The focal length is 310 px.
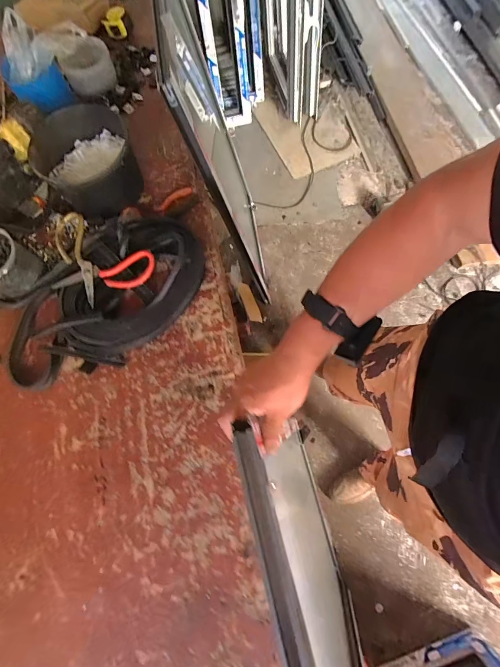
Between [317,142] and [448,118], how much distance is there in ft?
1.973

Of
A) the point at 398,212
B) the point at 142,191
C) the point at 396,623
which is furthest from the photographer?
the point at 396,623

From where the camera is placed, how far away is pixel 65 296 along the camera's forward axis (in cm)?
55.1

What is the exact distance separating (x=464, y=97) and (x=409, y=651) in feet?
7.204

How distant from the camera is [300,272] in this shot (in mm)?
1393

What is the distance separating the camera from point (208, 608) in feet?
1.433

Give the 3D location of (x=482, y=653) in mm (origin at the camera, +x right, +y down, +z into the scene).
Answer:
(726, 1001, 958)

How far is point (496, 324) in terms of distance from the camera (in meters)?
0.365

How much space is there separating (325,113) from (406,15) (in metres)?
0.520

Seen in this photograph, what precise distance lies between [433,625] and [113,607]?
1.180 m

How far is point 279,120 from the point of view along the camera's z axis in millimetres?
1521

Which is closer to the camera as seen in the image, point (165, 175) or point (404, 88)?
point (165, 175)

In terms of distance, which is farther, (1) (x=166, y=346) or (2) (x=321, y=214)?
(2) (x=321, y=214)

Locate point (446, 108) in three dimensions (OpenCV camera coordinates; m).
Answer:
(0.911, -1.041, 1.450)

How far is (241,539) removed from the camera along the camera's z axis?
46.0cm

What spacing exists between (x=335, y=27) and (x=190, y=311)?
1743 millimetres

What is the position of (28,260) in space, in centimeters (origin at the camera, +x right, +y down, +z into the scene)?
(-39.2, -12.8, 55.3)

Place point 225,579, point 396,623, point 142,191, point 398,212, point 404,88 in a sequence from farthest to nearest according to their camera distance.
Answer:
point 404,88 → point 396,623 → point 142,191 → point 225,579 → point 398,212

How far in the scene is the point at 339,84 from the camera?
4.855ft

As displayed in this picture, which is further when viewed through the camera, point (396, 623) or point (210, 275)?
point (396, 623)

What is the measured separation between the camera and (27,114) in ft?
1.904

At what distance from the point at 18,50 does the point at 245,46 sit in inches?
48.08

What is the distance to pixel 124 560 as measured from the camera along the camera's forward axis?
0.460m
